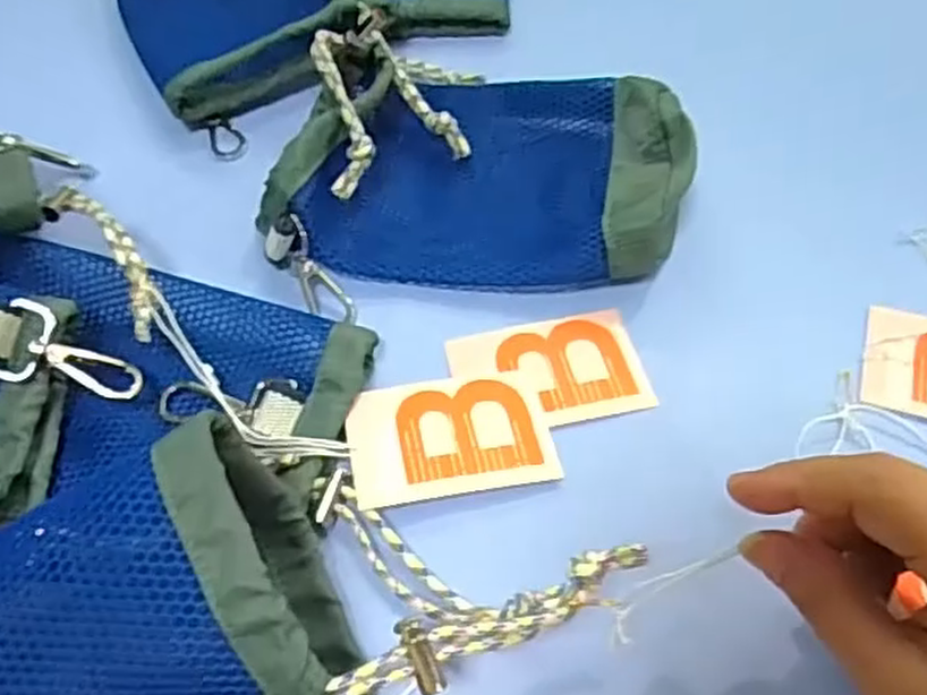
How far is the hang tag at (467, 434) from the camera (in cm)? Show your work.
Opposite edges: (349, 456), (548, 424)
Real size ~ 8.1 cm
Apparent size = sqrt((548 - 349)**2 + (456 - 424)**2) = 202 px
Focal length ~ 860 px
Distance = focal length * real size / apparent size = 860 * 8.1 / 202 = 34.5 cm
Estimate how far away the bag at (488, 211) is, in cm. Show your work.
Opposite edges: (270, 170), (685, 195)
Real size ~ 20.6 cm
Apparent size = sqrt((685 - 270)**2 + (195 - 170)**2) = 416 px
Distance = focal length * real size / apparent size = 860 * 20.6 / 416 = 42.6 cm
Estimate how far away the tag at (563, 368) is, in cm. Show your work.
Opposite edges: (451, 376), (631, 341)
Real size ~ 7.9 cm
Apparent size = sqrt((631 - 451)**2 + (376 - 341)**2) = 183 px
Distance = focal length * real size / apparent size = 860 * 7.9 / 183 = 37.1 cm
